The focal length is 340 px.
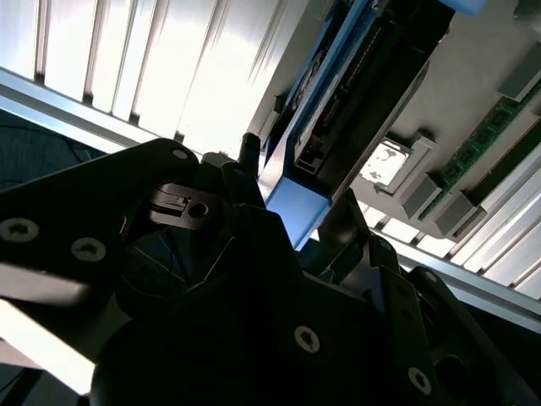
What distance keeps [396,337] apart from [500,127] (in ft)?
0.728

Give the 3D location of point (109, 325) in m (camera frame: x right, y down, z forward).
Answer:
(-0.031, 0.024, 0.064)

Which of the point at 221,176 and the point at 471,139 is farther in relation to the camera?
the point at 471,139

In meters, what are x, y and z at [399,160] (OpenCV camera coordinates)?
(0.102, -0.032, 0.262)

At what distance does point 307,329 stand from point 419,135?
0.230 meters

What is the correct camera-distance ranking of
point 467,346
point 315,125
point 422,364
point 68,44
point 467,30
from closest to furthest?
point 422,364 < point 467,346 < point 315,125 < point 467,30 < point 68,44

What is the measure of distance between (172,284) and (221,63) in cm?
134.0

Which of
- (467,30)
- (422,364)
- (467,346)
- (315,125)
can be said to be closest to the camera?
(422,364)

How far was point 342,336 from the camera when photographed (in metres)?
0.076

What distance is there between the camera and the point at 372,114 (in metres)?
0.110

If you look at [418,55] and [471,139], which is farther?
[471,139]

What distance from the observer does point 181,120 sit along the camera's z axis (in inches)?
10.89

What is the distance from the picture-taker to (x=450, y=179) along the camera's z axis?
0.258 meters

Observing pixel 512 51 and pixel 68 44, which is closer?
pixel 512 51

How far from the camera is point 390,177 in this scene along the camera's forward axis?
26.9 centimetres

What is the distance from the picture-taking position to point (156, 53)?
0.823ft

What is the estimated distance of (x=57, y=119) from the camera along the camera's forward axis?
28.0 cm

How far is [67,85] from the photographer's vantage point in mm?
267

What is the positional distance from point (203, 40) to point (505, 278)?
36.2 cm

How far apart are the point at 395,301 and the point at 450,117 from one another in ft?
0.706

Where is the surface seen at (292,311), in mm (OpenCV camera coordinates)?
(5, 23, 69)

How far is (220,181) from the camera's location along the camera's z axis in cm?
11.3

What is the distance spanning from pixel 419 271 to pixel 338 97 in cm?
6.7
